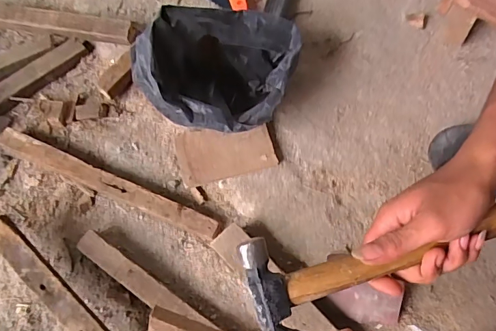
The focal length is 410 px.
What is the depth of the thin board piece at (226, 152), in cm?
57.3
